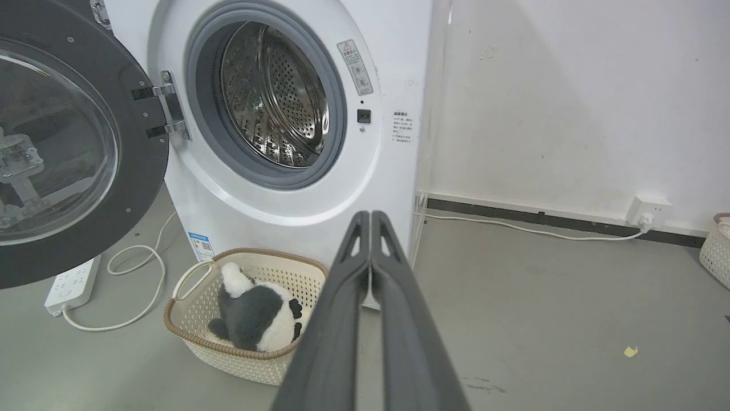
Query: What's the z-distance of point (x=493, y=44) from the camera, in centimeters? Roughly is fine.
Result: ~78 centimeters
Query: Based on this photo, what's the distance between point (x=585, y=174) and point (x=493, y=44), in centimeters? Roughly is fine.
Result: ~49 centimeters
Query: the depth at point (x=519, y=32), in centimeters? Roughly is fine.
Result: ~75 centimeters
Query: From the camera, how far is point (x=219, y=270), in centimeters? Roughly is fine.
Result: ~66 centimeters
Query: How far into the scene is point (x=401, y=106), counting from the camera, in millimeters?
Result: ~416 millimeters
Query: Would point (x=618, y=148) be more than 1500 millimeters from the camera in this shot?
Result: no
